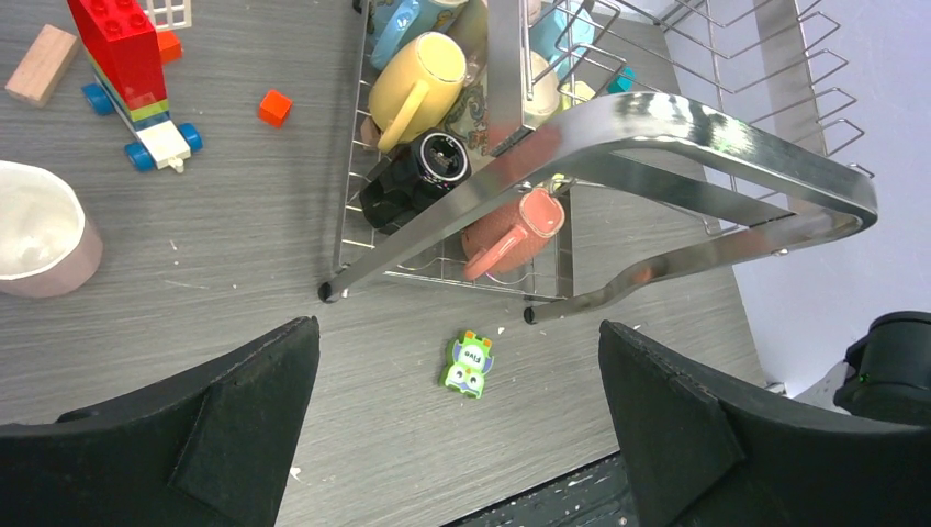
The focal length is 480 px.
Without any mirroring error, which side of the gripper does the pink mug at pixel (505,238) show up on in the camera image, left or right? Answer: Right
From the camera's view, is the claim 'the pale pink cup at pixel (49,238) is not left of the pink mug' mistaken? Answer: Yes
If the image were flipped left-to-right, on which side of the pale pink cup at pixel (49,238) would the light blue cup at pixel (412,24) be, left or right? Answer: Left
